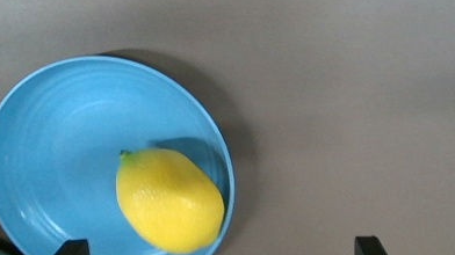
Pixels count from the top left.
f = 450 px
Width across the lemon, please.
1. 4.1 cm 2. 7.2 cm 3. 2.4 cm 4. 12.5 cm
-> 2
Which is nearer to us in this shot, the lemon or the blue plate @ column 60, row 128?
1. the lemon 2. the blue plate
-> 1
